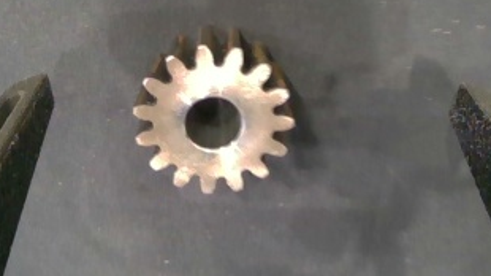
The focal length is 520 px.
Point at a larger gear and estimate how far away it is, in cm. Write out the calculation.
Pixel: (214, 94)
Edge pixels: (176, 166), (265, 50)
Size in the image = √((265 - 176)² + (166 - 50)²) = 146 px
Real size ≈ 4.0 cm
Distance from the camera = focal length · real size / size in the image = 520 · 4.0 / 146 = 14.2 cm
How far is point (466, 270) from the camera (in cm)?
18.5
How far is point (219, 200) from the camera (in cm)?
17.5
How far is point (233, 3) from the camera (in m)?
0.15
